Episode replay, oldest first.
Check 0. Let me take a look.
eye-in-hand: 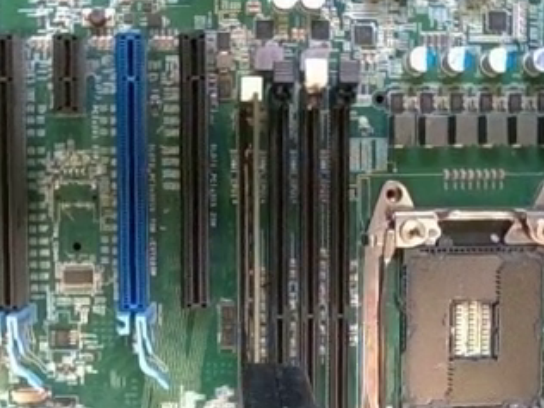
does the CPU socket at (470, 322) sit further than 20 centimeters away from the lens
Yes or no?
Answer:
Yes
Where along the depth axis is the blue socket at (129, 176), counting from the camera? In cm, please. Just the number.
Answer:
21.5
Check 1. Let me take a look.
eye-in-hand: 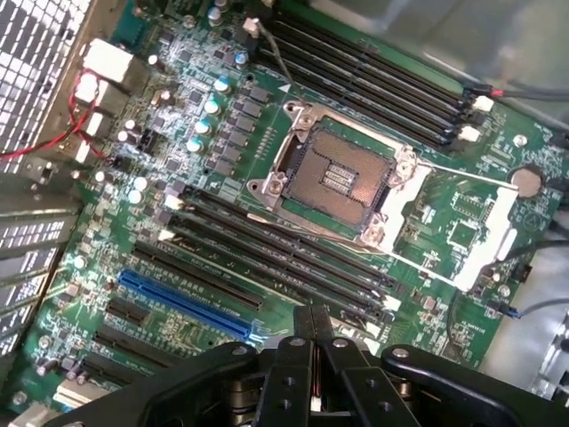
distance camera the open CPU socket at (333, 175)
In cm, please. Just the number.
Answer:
22.5
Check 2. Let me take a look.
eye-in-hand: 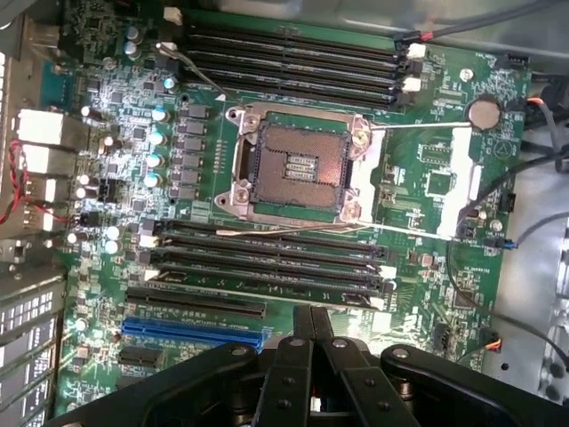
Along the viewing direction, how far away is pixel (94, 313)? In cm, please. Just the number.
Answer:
22.8
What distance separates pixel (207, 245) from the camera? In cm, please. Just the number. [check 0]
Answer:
22.5
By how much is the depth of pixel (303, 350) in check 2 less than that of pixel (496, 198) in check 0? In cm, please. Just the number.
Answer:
13.2
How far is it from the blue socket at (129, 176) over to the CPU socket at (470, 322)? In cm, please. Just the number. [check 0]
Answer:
12.6
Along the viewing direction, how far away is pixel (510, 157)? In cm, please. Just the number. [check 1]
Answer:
22.9
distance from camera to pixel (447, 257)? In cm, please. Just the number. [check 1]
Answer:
23.1
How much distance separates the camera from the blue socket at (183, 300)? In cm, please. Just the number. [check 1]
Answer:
21.9
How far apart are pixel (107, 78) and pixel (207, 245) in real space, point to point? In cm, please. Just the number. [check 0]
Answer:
6.4
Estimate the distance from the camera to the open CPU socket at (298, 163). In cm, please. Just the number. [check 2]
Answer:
22.4
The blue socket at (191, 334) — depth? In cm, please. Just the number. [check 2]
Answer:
21.9
